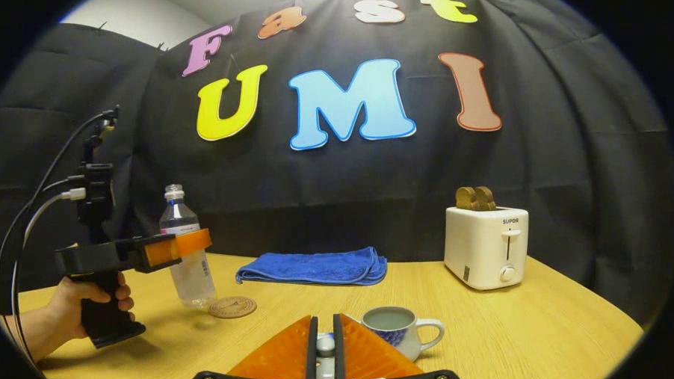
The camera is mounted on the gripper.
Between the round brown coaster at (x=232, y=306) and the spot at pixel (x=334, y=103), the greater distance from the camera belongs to the spot at pixel (x=334, y=103).
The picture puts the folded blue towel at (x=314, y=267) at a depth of 544 mm.
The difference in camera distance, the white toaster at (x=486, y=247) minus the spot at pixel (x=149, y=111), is -364 mm.
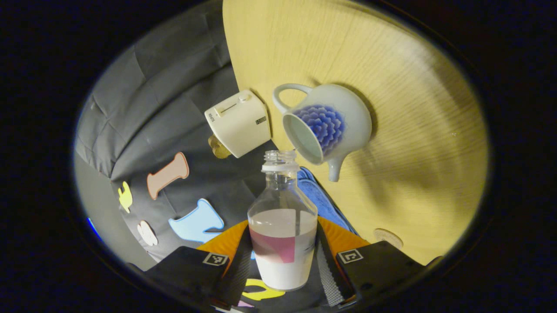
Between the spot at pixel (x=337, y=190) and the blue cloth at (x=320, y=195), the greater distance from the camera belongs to the blue cloth at (x=320, y=195).
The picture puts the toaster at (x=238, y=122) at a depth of 343 mm.
